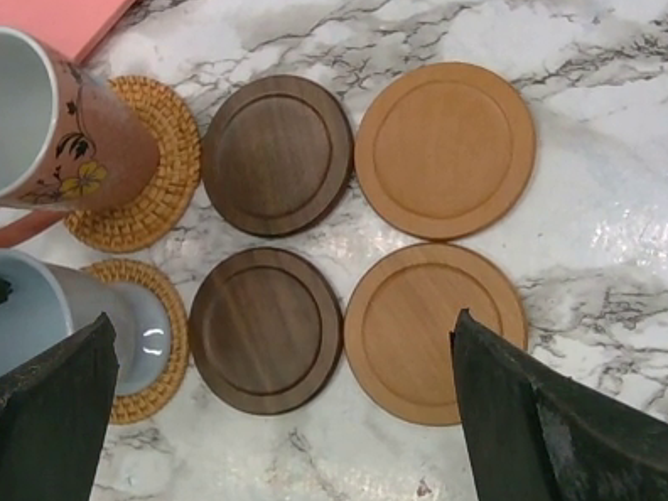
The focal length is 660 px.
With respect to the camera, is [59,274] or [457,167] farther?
[457,167]

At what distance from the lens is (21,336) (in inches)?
12.65

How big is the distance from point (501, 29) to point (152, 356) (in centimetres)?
25.5

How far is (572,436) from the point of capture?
84 mm

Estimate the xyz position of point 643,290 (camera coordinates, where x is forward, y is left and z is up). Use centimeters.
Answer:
(30.7, -14.2, -1.9)

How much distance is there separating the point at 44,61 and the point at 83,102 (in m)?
0.024

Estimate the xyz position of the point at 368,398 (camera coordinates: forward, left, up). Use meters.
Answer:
(0.342, -0.018, -0.076)

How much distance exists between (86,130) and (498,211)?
19.8 centimetres

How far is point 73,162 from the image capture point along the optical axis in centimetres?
30.0

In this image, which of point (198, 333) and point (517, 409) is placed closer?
point (517, 409)

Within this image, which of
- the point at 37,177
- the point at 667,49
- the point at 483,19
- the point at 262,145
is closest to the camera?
the point at 37,177

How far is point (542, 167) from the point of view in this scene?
1.067 feet

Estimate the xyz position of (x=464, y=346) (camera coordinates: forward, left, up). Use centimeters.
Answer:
(14.0, -2.7, -2.0)

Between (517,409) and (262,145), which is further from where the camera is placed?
(262,145)

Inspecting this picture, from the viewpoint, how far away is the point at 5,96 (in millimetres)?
332

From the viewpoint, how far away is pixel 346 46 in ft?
1.189

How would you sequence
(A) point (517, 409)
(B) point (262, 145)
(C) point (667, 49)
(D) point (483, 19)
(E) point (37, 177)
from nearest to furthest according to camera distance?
(A) point (517, 409) < (E) point (37, 177) < (C) point (667, 49) < (D) point (483, 19) < (B) point (262, 145)

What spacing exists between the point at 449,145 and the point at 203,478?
225 millimetres

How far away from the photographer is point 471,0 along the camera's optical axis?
0.343m

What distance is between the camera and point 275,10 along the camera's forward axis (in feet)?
1.238

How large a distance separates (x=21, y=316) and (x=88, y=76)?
121mm

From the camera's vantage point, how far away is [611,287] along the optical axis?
31.1 centimetres

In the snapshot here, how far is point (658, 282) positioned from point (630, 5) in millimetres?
132
